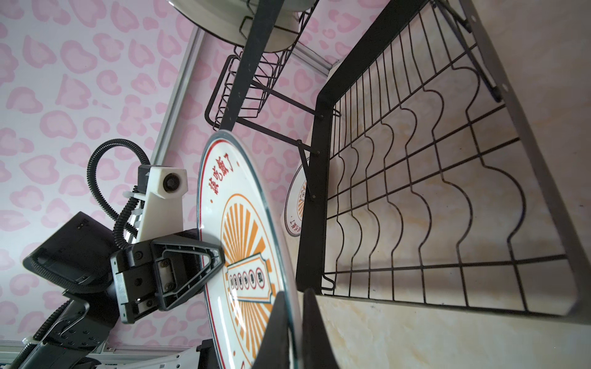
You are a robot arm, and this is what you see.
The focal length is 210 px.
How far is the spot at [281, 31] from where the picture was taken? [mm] 233mm.
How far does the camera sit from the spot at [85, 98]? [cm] 54.5cm.
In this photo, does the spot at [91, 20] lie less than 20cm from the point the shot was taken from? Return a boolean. False
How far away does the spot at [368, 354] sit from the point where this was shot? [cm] 26.3cm.
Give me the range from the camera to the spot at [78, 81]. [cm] 53.6cm.
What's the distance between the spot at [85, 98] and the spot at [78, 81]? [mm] 41mm.
